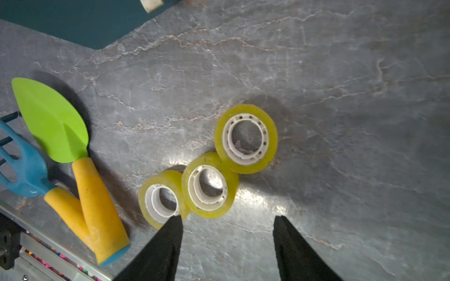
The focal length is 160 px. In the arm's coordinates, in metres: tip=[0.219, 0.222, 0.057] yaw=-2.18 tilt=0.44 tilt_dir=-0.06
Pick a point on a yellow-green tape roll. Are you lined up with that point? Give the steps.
Yellow-green tape roll: pixel (210, 207)
Spot straight below the gripper: (236, 198)
Error right in the image ≈ -0.022 m
Error up in the image ≈ -0.008 m
Image right, in the arm's axes = (cos(yaw), sin(yaw)) = (cos(-2.18), sin(-2.18)) = (-0.572, -0.820)
Image up, in the arm's axes = (-sin(yaw), cos(yaw)) = (0.820, -0.572)
Move = error right * image right + error up * image up = -0.022 * (-0.572, -0.820) + (-0.008) * (0.820, -0.572) = (0.006, 0.023) m
Target = tip + move = (0.219, 0.222) + (0.006, 0.023) = (0.225, 0.245) m
Length of the move = sqrt(0.006^2 + 0.023^2) = 0.024 m
Lined up (within 0.02 m)? 0.024 >= 0.02, so no
